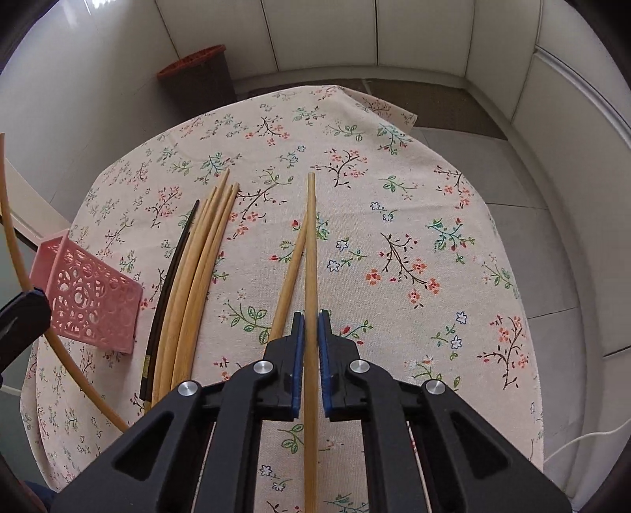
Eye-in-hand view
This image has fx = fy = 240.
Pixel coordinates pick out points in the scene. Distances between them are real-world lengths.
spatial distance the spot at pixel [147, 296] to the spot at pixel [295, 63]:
99 centimeters
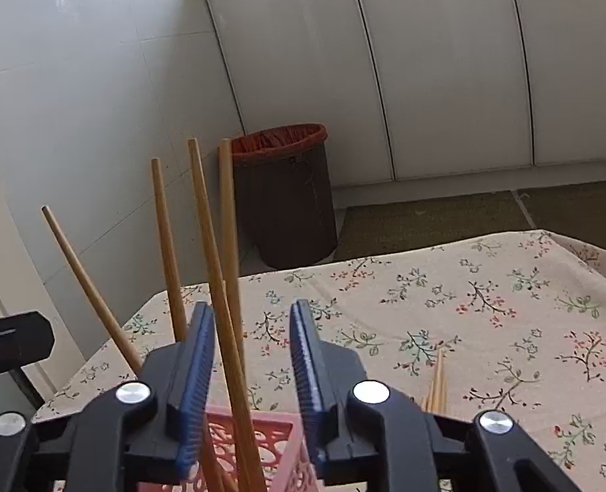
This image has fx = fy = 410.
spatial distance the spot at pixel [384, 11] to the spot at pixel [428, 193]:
50 centimeters
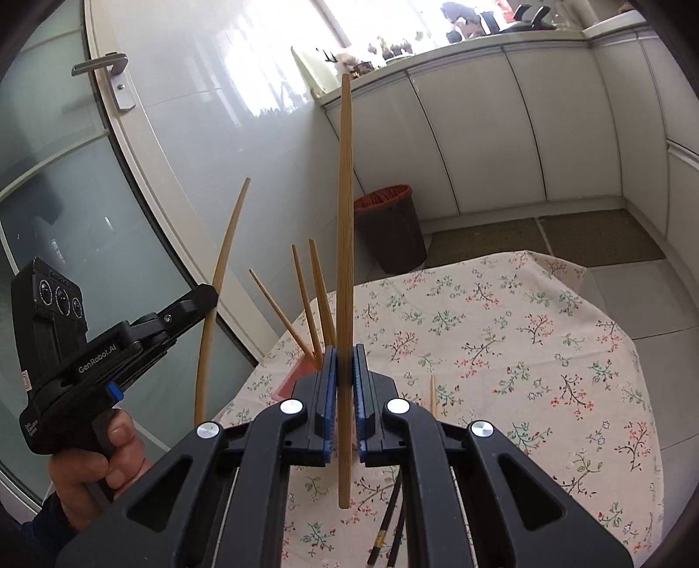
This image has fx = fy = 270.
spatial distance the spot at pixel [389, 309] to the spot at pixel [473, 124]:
83 centimeters
